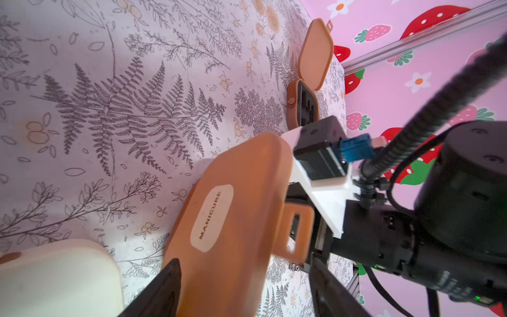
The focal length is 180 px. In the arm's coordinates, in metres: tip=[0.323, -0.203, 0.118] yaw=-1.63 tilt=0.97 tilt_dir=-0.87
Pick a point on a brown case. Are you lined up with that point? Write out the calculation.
Brown case: at (315, 55)
Going straight down, the gripper lands at: (169, 232)
Offset right in the image ≈ 0.287 m
Offset up in the image ≈ 0.308 m
Image right, in the arm's axes = (cos(yaw), sin(yaw)) = (cos(-1.63), sin(-1.63)) = (-0.059, -0.998)
Image up, in the arm's axes = (-sin(yaw), cos(yaw)) = (0.998, -0.059)
Move = offset right * image right + offset up * image up = 0.287 * (-0.059, -0.998) + 0.308 * (0.998, -0.059) = (0.290, -0.305) m
Target = tip + move = (0.323, -0.203) + (0.290, -0.305) = (0.613, -0.508) m
Length of the move = sqrt(0.290^2 + (-0.305)^2) = 0.421 m
Lined up (within 0.02 m)? 0.421 >= 0.02, so no
